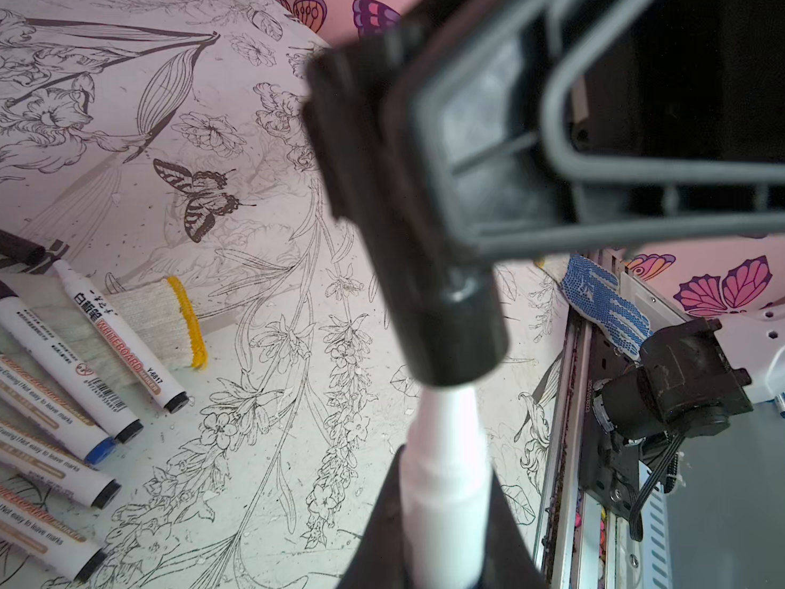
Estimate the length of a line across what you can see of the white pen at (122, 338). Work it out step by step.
True size ≈ 12.2 cm
Edge pixels: (57, 261), (180, 407)
Size in pixels = √((180 − 57)² + (407 − 261)²) = 191 px
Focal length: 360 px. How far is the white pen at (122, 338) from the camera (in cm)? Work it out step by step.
Depth = focal length × true size ÷ size in pixels = 360 × 12.2 ÷ 191 = 23.0 cm
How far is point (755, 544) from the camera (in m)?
0.434
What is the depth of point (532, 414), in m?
0.380
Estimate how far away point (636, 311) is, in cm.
56.7
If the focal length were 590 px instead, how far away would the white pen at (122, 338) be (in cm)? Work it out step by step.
Depth = focal length × true size ÷ size in pixels = 590 × 12.2 ÷ 191 = 37.7 cm
